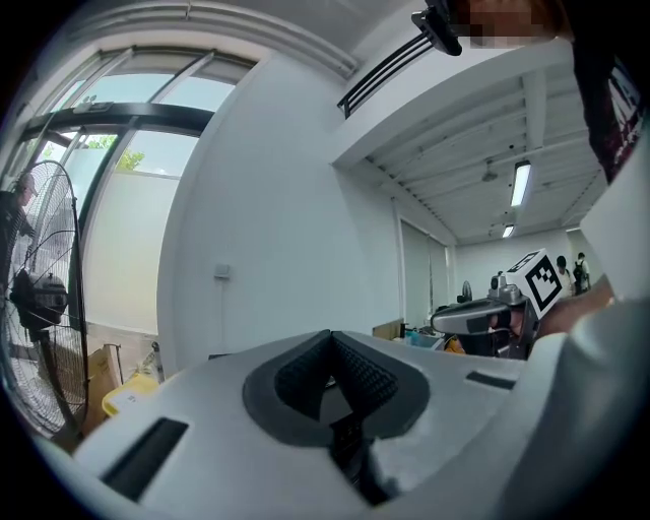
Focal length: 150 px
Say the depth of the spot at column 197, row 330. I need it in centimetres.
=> 66.9 cm
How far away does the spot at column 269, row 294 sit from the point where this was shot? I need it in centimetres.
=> 95.0 cm
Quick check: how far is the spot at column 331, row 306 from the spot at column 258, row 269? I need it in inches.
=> 25.3 in
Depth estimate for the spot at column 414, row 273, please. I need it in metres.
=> 2.484 m
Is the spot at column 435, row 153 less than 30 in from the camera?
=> no
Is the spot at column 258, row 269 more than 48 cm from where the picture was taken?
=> yes
